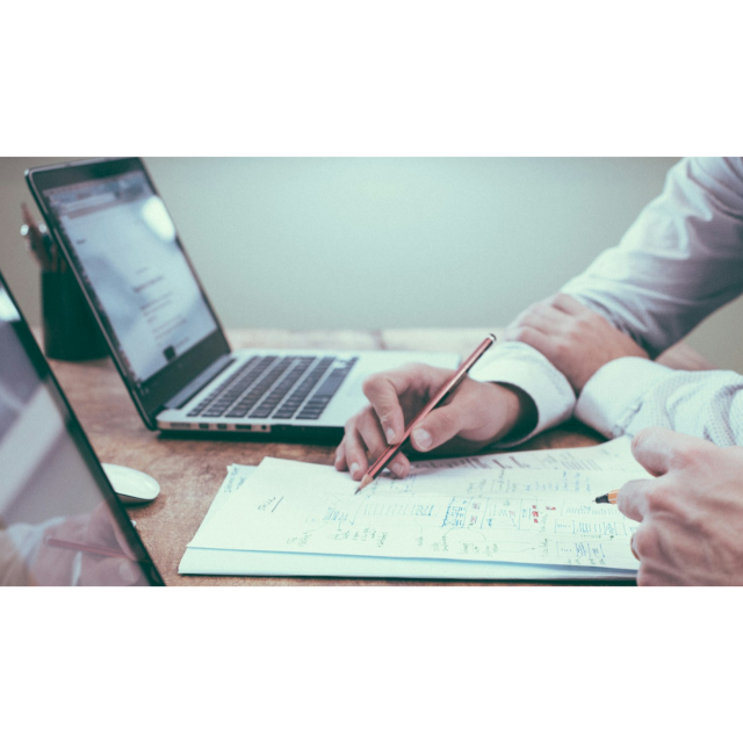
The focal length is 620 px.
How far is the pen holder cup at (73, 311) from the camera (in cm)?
93.0
